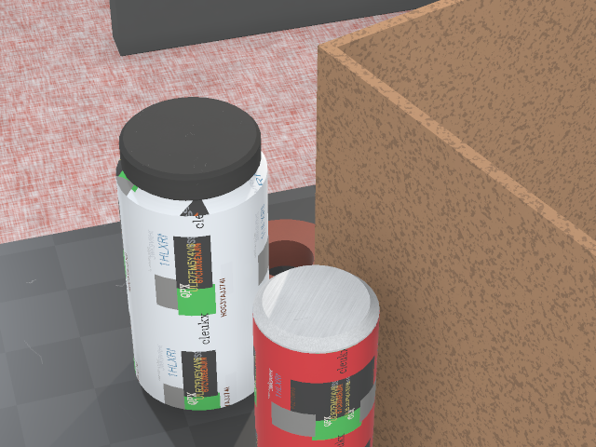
- Identify the one closer to the camera: point (161, 57) or point (189, 375).
- point (189, 375)
- Identify the one closer to the camera: point (254, 318) or point (540, 120).
- point (254, 318)
- Identify the one closer to the camera: point (285, 421) or point (280, 79).
- point (285, 421)
- Along the viewing direction, how far away is the jar near (193, 248)?
- 64.4 cm
- Determine whether point (338, 234) is positioned at a distance of less than 110 cm from the camera.
- yes
